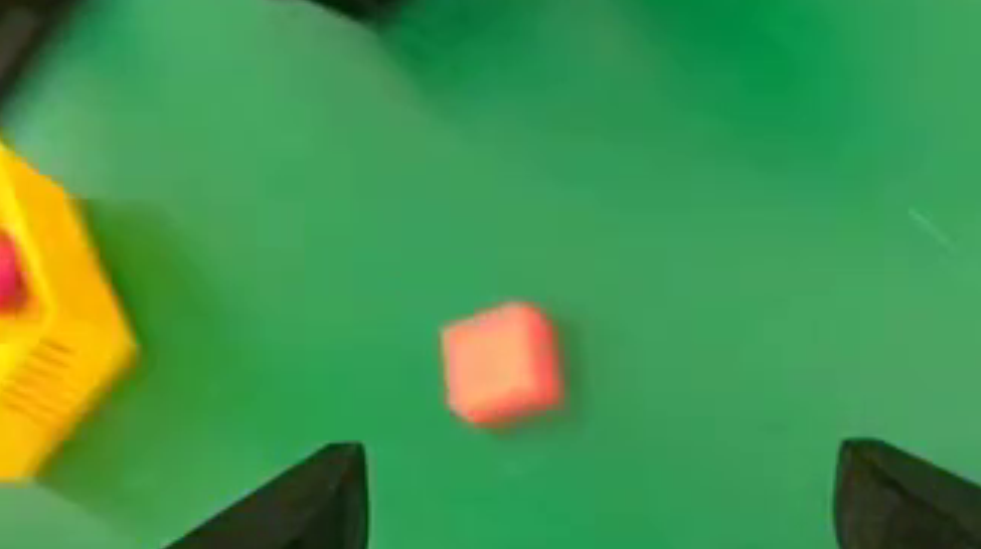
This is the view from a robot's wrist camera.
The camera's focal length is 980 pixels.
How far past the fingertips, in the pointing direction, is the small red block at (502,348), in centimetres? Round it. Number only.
18
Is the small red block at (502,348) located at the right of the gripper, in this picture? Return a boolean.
False
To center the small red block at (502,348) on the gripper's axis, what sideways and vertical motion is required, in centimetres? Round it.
left: 1 / down: 6
